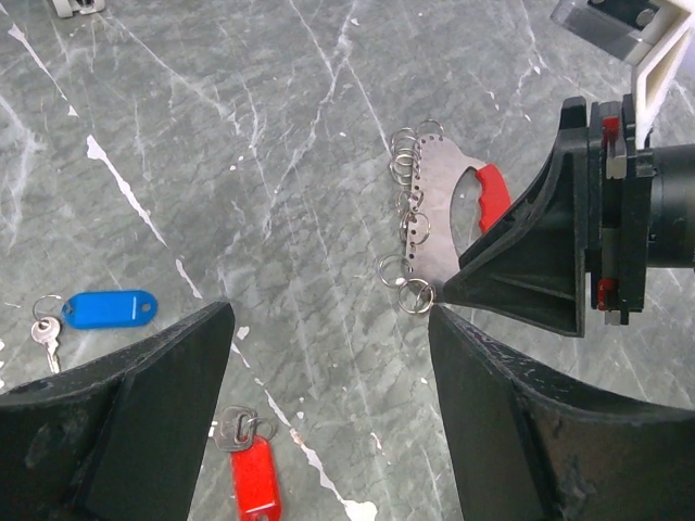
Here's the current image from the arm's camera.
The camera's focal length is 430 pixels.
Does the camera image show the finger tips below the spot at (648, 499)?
no
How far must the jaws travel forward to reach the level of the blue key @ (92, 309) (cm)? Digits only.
5.1
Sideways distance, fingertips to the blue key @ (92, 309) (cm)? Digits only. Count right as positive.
-14.6
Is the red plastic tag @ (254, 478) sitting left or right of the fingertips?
left
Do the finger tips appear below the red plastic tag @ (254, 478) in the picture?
no
